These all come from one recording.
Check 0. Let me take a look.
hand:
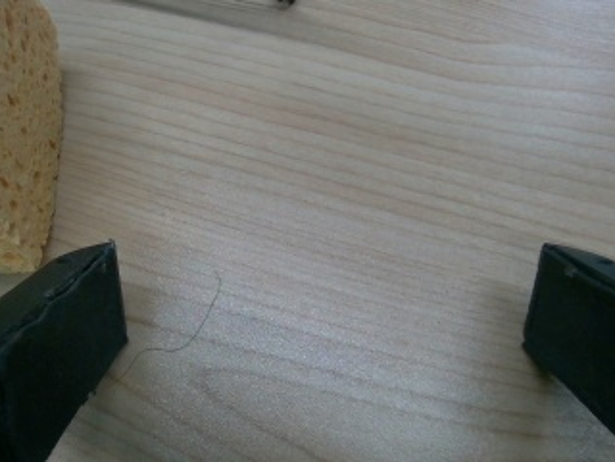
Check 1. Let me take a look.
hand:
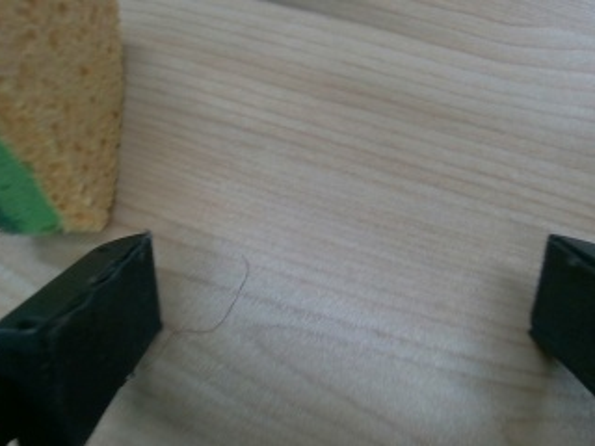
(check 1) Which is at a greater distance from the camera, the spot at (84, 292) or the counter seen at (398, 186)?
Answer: the counter seen at (398, 186)
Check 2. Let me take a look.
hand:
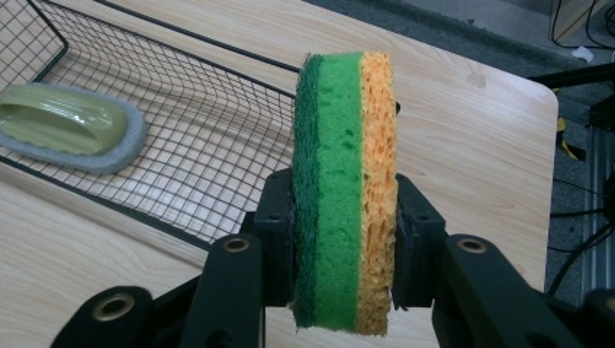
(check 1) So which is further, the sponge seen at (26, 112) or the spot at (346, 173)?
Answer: the spot at (346, 173)
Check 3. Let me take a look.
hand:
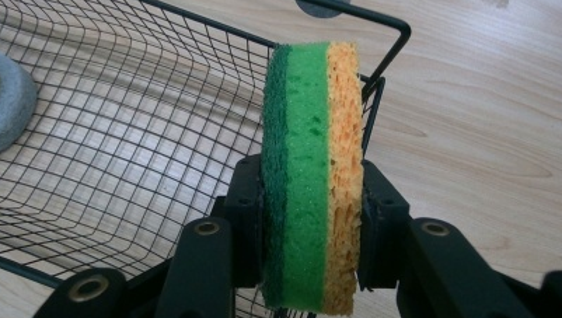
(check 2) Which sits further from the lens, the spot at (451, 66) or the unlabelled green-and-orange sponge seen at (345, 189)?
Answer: the spot at (451, 66)
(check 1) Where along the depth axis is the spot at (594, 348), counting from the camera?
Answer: 6.8 cm
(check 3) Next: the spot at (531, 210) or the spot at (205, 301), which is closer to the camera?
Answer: the spot at (205, 301)
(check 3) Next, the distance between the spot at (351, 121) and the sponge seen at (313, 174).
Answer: 1.7 cm
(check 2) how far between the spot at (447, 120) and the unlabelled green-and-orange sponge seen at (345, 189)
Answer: 33.2 cm
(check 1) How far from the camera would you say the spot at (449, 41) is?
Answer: 13.5 cm
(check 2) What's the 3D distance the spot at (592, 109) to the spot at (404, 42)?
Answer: 114.3 cm
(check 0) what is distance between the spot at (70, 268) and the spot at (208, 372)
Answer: 3.8 cm
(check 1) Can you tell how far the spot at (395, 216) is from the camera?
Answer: 10.9 cm
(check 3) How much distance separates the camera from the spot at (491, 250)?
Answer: 21.5 cm
